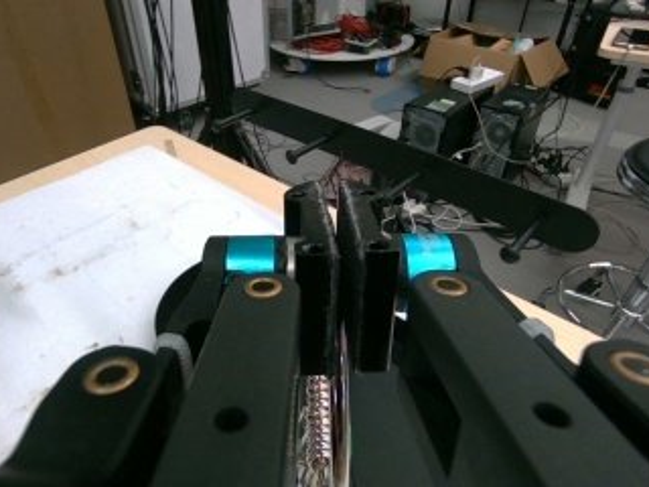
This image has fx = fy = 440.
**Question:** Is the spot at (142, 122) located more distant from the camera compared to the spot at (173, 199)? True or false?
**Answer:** True.

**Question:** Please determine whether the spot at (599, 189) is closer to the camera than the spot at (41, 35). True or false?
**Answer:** False.

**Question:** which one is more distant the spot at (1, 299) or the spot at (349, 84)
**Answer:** The spot at (349, 84).

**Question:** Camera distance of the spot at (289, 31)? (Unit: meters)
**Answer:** About 2.80 meters.

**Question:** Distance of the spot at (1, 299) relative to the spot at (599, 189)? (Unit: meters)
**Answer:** About 1.99 meters.

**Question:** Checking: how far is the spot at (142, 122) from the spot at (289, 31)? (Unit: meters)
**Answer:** About 1.27 meters.

